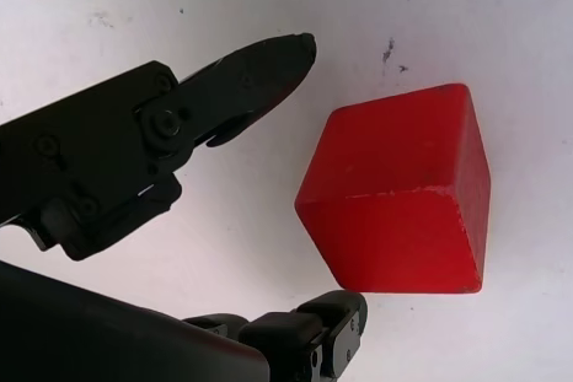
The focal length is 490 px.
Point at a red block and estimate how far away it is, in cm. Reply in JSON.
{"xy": [405, 193], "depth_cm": 13.8}
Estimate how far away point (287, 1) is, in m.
0.173
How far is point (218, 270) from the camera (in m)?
0.319
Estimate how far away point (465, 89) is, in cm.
16.2
